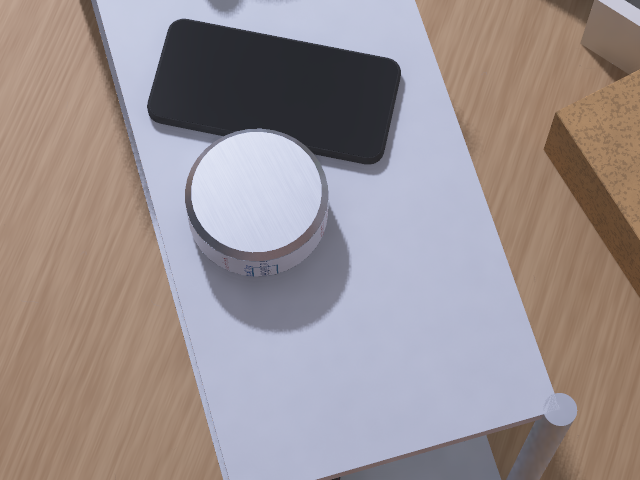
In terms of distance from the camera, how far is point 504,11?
136.7 centimetres

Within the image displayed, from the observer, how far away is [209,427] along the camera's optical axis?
4.026 ft

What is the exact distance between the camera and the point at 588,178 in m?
1.258

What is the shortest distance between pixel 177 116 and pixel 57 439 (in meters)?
0.329

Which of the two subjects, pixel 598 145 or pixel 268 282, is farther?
pixel 598 145

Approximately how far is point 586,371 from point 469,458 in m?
0.117

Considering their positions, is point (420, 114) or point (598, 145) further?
point (598, 145)

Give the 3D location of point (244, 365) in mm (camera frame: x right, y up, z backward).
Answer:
(-44, -74, -972)

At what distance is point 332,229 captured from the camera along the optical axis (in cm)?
100.3

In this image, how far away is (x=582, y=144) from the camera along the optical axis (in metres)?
1.246

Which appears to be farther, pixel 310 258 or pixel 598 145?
pixel 598 145

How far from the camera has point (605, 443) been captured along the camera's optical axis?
4.056 feet

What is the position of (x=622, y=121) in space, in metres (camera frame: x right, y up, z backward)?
(0.229, 0.090, -1.253)

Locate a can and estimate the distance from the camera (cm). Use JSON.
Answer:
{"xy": [257, 202], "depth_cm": 97.1}

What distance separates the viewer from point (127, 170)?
131.4 cm

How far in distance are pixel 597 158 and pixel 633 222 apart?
0.186ft

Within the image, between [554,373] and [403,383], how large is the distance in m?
0.315

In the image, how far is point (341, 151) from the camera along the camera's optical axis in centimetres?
101.3
